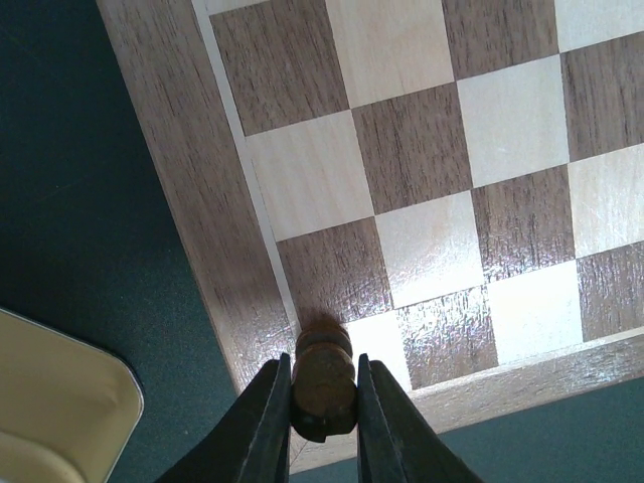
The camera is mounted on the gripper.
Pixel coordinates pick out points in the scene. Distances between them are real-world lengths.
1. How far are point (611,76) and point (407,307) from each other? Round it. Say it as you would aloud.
nine centimetres
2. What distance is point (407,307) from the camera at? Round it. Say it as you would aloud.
twelve centimetres
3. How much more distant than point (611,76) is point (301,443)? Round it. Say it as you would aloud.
two centimetres
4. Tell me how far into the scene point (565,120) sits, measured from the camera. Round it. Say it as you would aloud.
eleven centimetres
